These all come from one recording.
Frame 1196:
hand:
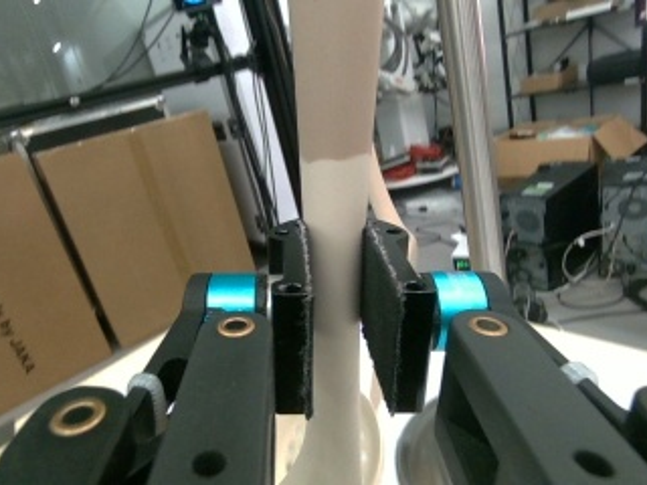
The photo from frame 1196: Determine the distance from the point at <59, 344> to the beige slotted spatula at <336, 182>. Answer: Around 1.96 meters, point to point.
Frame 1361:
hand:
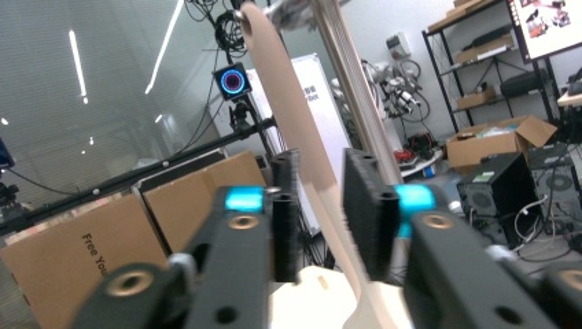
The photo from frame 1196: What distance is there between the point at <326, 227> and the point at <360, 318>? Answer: Just about 0.03 meters.
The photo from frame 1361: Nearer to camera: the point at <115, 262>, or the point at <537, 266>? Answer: The closer one is the point at <537, 266>.
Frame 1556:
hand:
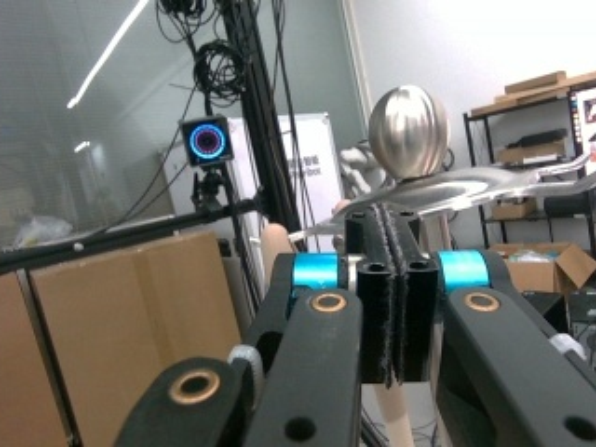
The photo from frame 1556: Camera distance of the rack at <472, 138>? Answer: Approximately 2.94 meters.
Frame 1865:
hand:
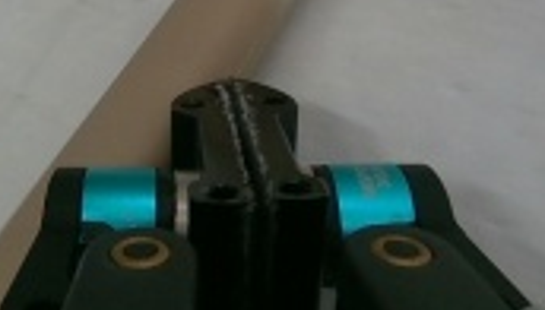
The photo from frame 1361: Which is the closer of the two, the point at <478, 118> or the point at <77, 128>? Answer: The nearer one is the point at <77, 128>.
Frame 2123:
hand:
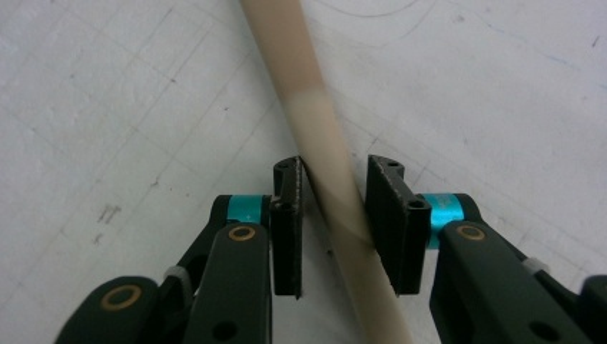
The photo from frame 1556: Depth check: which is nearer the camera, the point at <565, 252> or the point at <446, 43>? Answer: Going with the point at <565, 252>.
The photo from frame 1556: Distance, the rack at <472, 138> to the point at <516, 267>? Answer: The distance is about 1.15 meters.
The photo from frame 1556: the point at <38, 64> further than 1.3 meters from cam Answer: Yes.
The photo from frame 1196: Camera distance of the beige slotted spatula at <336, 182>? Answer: It's 0.09 meters away.
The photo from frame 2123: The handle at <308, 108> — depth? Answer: Roughly 0.10 meters.
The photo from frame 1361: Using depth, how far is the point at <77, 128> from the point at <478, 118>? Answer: Roughly 3.41 meters.
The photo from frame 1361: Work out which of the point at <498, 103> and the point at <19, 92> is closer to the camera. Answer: The point at <19, 92>.
